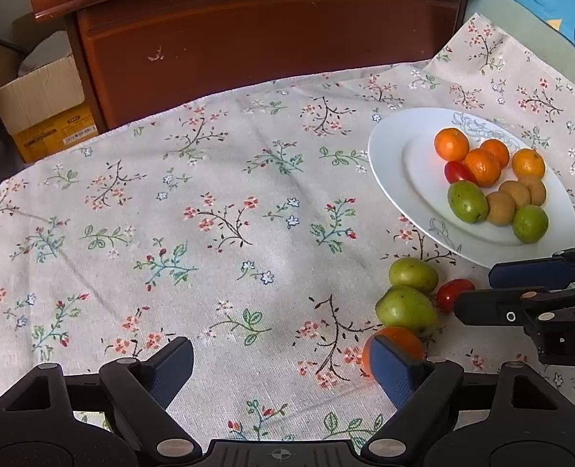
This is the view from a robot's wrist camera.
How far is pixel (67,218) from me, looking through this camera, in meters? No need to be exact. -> Looking through the camera, pixel (67,218) is about 0.26 m away.
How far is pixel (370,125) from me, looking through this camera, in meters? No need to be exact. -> Looking through the camera, pixel (370,125) is about 0.33 m away.
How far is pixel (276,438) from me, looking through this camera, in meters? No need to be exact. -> Looking through the camera, pixel (276,438) is about 0.16 m away.
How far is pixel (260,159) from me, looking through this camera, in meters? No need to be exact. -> Looking through the camera, pixel (260,159) is about 0.30 m away.
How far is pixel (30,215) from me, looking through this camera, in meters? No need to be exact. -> Looking through the camera, pixel (30,215) is about 0.25 m away.
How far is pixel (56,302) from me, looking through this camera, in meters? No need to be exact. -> Looking through the camera, pixel (56,302) is about 0.21 m away.
